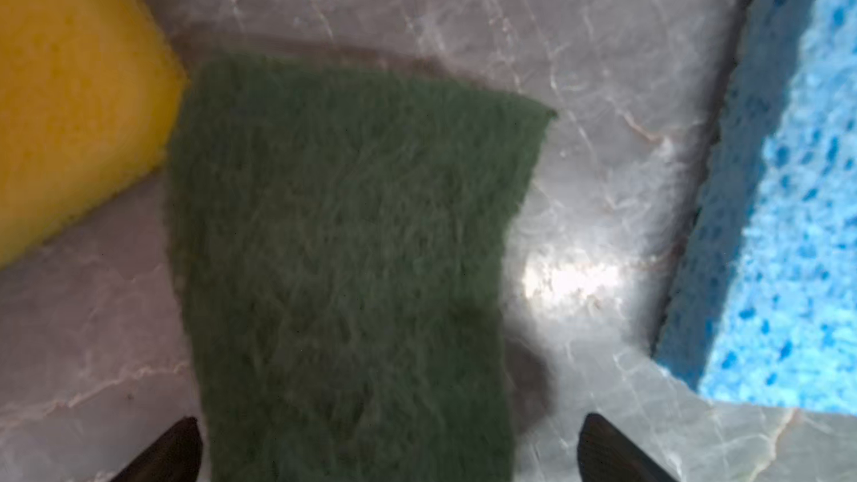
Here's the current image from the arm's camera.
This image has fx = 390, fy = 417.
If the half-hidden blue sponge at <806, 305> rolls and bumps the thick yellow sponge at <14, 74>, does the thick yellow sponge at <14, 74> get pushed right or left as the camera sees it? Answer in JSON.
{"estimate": "left"}
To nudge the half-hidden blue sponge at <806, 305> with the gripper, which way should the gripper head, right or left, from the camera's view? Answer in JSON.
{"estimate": "right"}
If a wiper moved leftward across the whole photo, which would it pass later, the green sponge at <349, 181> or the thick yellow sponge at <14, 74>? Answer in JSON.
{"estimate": "the thick yellow sponge"}
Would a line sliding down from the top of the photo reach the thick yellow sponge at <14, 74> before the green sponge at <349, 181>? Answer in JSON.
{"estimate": "yes"}
